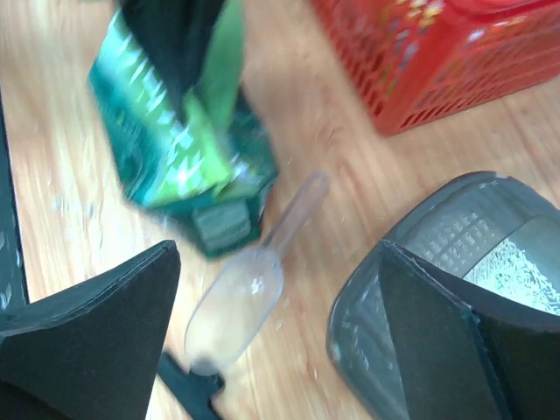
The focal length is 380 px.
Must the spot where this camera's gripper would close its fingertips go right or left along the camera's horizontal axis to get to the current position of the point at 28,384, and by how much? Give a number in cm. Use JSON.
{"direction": "left", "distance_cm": 3.6}

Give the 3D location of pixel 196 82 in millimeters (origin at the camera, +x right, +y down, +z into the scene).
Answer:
(-54, -82, 242)

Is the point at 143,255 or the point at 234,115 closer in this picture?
the point at 143,255

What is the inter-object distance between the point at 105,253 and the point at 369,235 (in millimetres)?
283

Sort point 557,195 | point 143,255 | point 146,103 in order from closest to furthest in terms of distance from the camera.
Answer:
point 143,255, point 146,103, point 557,195

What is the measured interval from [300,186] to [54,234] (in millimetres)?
270

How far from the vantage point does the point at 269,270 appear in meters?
0.396

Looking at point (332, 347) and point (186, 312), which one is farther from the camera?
point (186, 312)

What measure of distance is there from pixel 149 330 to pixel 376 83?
34.7 centimetres

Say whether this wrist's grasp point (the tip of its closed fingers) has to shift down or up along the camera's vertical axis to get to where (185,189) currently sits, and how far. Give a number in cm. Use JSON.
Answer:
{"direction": "up", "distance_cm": 3.1}

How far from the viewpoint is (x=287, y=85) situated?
0.463 metres

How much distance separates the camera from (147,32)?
0.219 meters

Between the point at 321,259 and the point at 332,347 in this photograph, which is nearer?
the point at 332,347

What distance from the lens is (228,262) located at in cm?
39.6

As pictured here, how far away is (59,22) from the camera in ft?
1.570

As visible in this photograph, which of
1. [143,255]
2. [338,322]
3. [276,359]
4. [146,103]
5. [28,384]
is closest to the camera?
[28,384]

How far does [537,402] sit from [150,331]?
10.1 centimetres

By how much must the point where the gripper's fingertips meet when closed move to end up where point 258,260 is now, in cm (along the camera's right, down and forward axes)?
(-1.6, 3.6, 24.9)

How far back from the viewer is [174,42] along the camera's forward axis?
8.36 inches

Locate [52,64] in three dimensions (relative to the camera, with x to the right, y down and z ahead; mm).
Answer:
(-283, -181, 460)

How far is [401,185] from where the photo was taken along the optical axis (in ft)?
1.410

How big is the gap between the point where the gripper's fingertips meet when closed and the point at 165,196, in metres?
0.131

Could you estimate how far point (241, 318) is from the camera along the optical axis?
38.0 centimetres

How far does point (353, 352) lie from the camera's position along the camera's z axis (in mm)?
299

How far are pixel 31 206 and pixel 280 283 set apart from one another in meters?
0.284

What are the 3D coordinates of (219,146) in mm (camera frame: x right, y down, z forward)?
(-38, -40, 237)

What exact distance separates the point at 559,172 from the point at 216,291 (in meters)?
0.421
